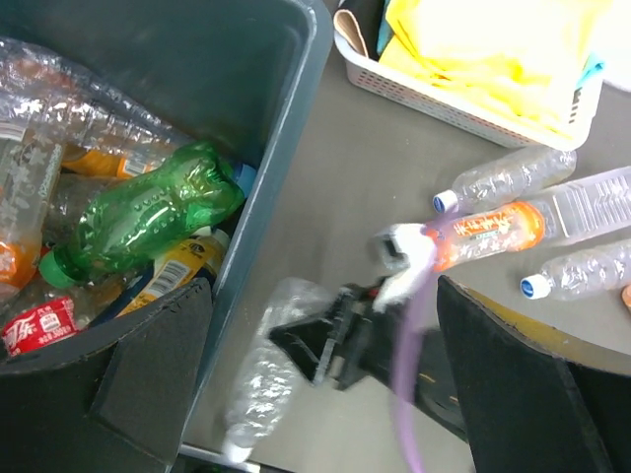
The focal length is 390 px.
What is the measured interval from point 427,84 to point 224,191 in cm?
29.5

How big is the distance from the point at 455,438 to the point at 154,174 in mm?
486

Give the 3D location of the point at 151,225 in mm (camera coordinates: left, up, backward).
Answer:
(125, 9, -284)

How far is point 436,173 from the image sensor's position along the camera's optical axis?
559 millimetres

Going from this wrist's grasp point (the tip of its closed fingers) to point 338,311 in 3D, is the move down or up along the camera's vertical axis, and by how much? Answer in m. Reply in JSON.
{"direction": "down", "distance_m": 0.045}

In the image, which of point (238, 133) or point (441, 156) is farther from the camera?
point (441, 156)

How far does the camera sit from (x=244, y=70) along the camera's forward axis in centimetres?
24.4

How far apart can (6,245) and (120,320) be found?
0.216 metres

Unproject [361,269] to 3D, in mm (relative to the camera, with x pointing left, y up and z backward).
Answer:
(-55, -43, -519)

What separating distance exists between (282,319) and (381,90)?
337 mm

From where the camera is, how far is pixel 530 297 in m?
0.525

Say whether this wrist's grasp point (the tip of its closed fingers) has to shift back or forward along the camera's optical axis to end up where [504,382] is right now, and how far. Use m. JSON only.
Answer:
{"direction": "back", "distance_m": 0.058}

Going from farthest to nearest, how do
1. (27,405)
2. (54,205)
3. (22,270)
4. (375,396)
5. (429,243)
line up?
(375,396), (429,243), (54,205), (22,270), (27,405)

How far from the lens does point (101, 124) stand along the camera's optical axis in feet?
0.970

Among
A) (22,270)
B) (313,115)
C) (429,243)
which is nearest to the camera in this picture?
(22,270)

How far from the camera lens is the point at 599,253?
0.533 meters

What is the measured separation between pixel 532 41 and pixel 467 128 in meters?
0.131

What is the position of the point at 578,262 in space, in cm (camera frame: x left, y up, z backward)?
(-35.4, -3.5, -52.3)

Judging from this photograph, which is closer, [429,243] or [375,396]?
[429,243]

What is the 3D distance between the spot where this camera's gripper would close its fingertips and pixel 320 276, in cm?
36.0

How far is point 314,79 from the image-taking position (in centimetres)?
16.5

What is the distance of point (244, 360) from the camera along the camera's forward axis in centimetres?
47.1

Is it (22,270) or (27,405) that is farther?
(22,270)

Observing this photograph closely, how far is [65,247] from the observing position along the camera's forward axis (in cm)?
28.3

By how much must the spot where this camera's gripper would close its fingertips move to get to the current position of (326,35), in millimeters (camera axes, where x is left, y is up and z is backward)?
(-2, 110, -23)

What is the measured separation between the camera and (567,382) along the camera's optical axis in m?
0.067

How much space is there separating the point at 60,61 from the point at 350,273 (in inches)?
14.75
